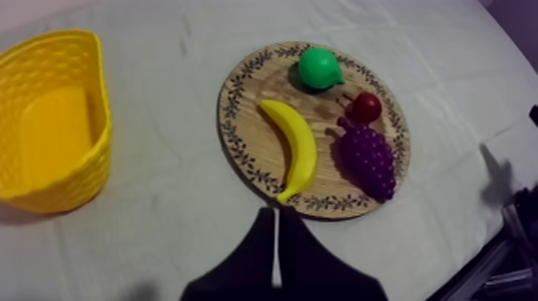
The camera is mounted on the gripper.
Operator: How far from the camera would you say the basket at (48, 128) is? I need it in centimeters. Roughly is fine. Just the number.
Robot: 38
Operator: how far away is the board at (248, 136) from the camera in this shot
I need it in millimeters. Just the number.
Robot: 442
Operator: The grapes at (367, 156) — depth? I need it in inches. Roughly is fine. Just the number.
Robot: 16
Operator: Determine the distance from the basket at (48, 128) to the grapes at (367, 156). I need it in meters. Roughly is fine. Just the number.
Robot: 0.47
